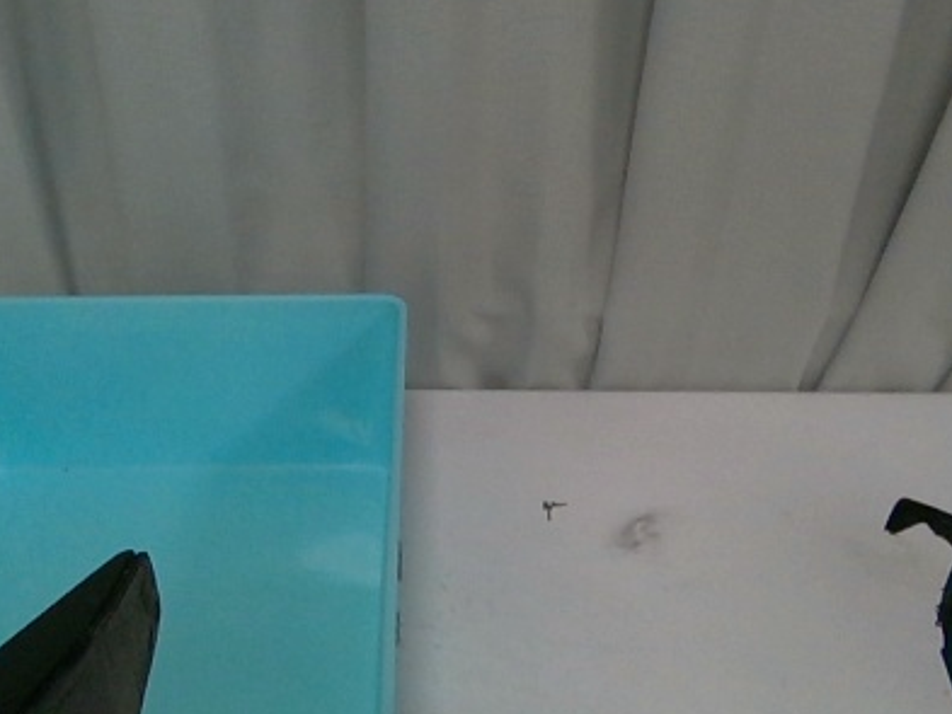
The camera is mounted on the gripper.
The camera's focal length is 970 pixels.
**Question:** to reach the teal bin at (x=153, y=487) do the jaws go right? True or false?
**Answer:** false

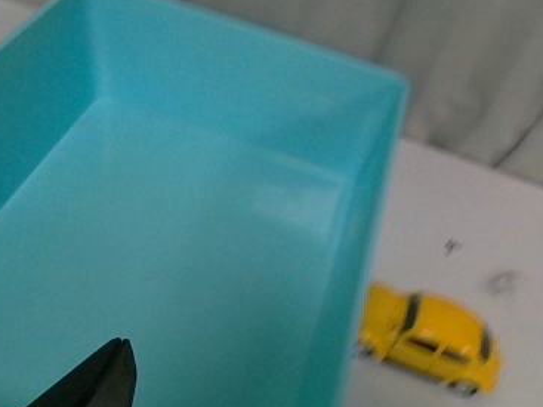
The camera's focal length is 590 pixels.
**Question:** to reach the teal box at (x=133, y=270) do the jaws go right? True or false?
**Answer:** false

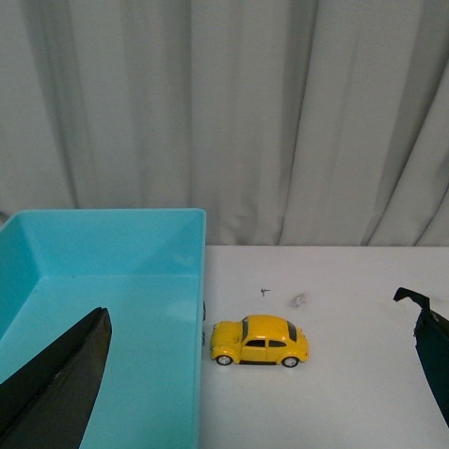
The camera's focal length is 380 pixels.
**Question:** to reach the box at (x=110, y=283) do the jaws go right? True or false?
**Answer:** false

